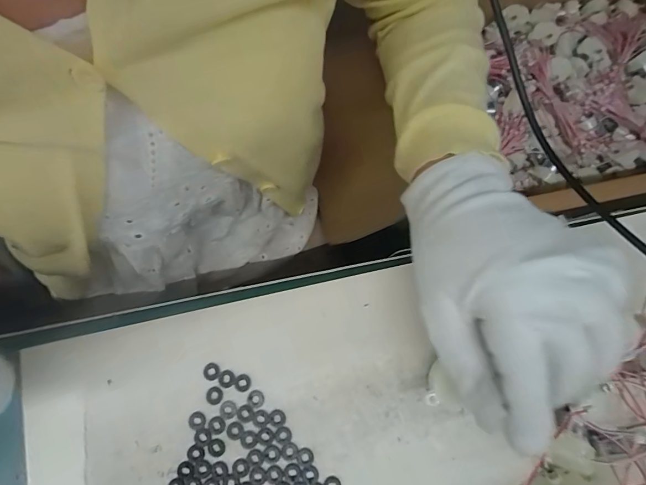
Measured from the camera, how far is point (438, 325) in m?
0.207

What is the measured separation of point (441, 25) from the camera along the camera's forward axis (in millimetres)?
280

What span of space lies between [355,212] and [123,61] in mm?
278

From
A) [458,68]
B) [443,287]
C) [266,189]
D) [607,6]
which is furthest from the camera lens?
[607,6]

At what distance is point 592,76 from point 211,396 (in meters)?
0.550

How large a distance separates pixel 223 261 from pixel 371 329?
0.181 m

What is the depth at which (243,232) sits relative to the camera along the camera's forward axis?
36.4 cm

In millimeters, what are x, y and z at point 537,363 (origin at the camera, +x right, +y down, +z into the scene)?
(100, 56, 179)

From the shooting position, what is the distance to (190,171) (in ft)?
0.778

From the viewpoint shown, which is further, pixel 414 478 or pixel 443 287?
pixel 414 478

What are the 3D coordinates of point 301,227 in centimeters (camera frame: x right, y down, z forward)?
(-2.3, -1.6, 39.8)

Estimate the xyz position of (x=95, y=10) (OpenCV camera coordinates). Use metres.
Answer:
(-0.094, -0.096, 0.158)

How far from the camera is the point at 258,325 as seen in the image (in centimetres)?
25.6

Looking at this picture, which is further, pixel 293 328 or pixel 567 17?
pixel 567 17

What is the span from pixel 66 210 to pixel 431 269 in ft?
0.682

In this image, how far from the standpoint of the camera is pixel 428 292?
0.215 meters

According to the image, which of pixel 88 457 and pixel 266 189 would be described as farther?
pixel 266 189

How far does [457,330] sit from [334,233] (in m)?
0.234

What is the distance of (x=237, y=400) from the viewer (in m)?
0.241

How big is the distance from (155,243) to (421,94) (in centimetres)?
21.4

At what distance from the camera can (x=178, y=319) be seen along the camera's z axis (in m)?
0.254

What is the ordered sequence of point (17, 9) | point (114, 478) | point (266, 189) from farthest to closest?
1. point (266, 189)
2. point (114, 478)
3. point (17, 9)

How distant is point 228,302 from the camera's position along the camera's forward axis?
26.0 cm
